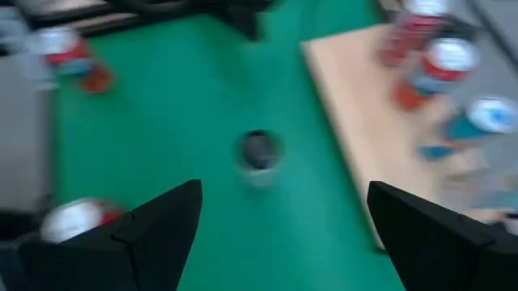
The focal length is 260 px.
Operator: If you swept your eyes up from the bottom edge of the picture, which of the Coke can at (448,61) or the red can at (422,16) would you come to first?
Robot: the Coke can
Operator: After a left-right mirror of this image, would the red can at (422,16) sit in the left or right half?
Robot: left
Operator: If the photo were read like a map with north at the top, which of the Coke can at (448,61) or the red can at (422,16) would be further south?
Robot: the Coke can
